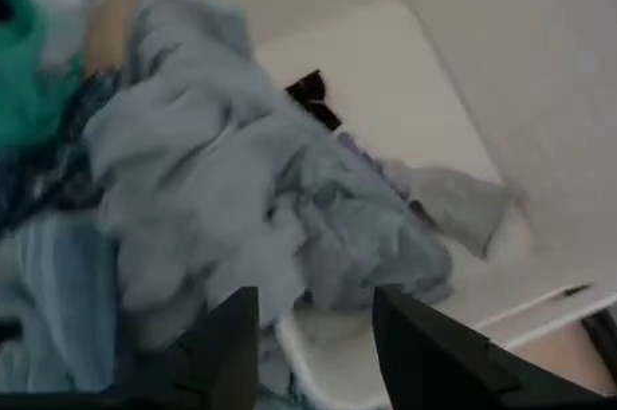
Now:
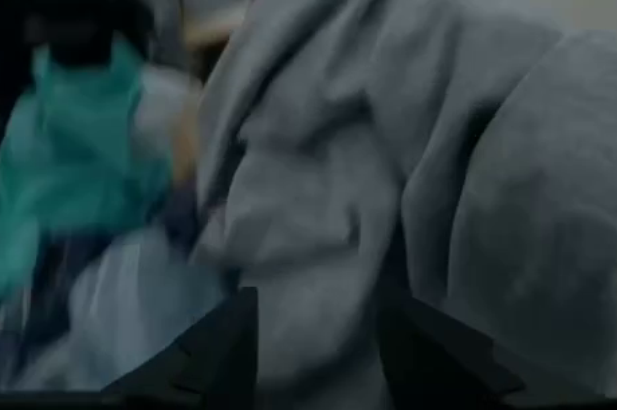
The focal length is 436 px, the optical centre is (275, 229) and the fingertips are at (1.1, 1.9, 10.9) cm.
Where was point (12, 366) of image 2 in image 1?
out of view
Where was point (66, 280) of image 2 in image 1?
[2, 196]
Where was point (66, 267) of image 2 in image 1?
[0, 185]
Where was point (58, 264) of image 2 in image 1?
out of view
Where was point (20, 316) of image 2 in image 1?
out of view
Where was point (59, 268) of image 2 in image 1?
out of view
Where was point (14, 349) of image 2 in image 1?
out of view
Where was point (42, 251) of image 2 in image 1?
out of view
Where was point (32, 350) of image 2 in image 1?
out of view
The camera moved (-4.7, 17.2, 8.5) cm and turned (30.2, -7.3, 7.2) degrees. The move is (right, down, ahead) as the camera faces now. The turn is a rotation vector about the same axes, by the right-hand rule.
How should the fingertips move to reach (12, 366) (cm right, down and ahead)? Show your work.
Same point in image 1: out of view, so can't triangulate
Estimated depth: about 28.4 cm
Right of the camera: about -17.4 cm
Down from the camera: about 9.0 cm
Offset = (right, down, depth) - fingertips = (-17.4, 9.0, 28.4) - (1.1, 1.9, 10.9) = (-18.5, 7.1, 17.5) cm
Is that point where the fingertips would close? no
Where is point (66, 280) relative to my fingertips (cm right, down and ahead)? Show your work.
Same point in image 1: (2, 196)
Lens distortion: small
Corrected for the turn = (2, 196) rotated by (-30.2, 7.3, -7.2) degrees = (60, 469)
Parallax in y = 469 - 280 = 189 px
Pixels from centre = 469 - 229 = 240 px
Depth = (focal length * move down - pixels from centre * move ahead) / parallax = (436 * 17.2 - 240 * 8.5) / 189 = (7499.2 - 2040) / 189 = 5459.2 / 189 = 28.9 cm
Right of the camera = (x - centre x) * depth / focal length = (66 - 275) * 28.9 / 436 = -13.9 cm
Down from the camera = (y - centre y) * depth / focal length = (280 - 229) * 28.9 / 436 = 3.4 cm
Offset = (right, down, depth) - fingertips = (-13.9, 3.4, 28.9) - (1.1, 1.9, 10.9) = (-15.0, 1.5, 18.0) cm
Is that point where the fingertips would close? no
